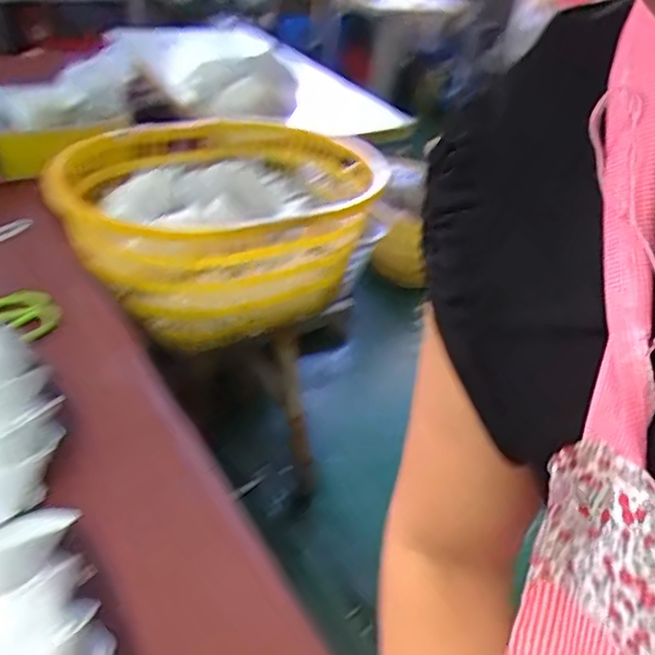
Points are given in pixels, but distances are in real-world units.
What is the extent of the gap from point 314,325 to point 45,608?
52.51 inches

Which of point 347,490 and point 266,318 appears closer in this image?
point 266,318

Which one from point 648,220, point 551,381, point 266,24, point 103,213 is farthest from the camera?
point 266,24

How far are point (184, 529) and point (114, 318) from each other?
0.484 metres

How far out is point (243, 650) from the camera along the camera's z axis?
0.621 metres

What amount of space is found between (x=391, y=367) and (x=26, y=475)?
1.415 meters

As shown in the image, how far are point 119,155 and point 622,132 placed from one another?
1153 mm

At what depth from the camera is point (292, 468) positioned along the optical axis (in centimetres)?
154.2

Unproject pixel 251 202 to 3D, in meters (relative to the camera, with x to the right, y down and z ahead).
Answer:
(-0.147, -0.241, 1.213)

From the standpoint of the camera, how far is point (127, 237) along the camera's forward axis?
3.239 feet

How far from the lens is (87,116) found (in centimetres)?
125.8

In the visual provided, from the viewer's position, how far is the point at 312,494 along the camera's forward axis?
1513mm

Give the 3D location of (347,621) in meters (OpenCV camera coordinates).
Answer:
(0.041, 0.609, 1.306)

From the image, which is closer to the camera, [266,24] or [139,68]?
[139,68]

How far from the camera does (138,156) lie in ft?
4.029

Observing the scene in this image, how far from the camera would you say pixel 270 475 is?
1.531 m

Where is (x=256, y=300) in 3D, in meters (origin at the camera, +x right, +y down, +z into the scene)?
(-0.128, -0.049, 1.132)

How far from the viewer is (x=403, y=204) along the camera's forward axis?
2.029 meters

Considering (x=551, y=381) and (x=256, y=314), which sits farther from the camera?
(x=256, y=314)

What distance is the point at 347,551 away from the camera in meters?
1.430

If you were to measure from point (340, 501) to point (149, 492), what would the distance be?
91.0cm

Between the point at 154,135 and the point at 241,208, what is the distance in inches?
8.94

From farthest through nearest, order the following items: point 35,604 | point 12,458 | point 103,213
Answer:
point 103,213 → point 12,458 → point 35,604
